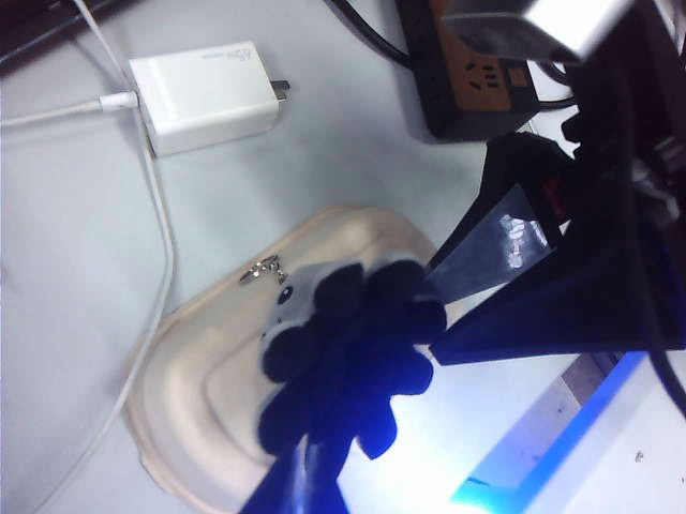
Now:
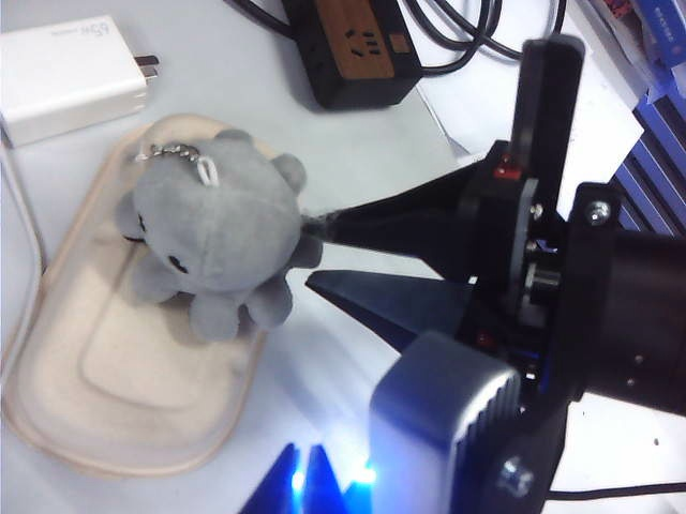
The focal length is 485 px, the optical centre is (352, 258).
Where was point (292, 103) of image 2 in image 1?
[404, 132]
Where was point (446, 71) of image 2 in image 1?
[560, 106]
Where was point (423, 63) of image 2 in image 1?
[541, 98]
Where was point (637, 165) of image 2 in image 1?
out of view
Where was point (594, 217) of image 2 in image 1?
moved
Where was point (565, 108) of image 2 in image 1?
moved
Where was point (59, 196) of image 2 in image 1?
[191, 205]
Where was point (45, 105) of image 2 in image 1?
[191, 122]
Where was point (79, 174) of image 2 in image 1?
[210, 186]
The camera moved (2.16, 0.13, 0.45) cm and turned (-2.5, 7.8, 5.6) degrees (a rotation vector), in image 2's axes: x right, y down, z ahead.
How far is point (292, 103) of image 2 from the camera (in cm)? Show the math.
Match in image 1: (404, 132)
Lens distortion: small
Corrected for the turn = (404, 132) rotated by (2.5, -7.8, -5.6) degrees = (324, 108)
Disparity in x = 324 - 292 = 32 px
Pixels from centre = 324 - 352 = -28 px
Depth = (focal length × move right - pixels from centre × move ahead) / disparity = (485 × 2.16 - (-28) × 0.45) / 32 = (1047.6 - (-12.6)) / 32 = 1060.2 / 32 = 33.1 cm
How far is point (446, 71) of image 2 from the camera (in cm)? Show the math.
Match in image 1: (560, 106)
Lens distortion: small
Corrected for the turn = (560, 106) rotated by (2.5, -7.8, -5.6) degrees = (472, 74)
Disparity in x = 472 - 446 = 26 px
Pixels from centre = 472 - 352 = 120 px
Depth = (focal length × move right - pixels from centre × move ahead) / disparity = (485 × 2.16 - 120 × 0.45) / 26 = (1047.6 - 54) / 26 = 993.6 / 26 = 38.2 cm
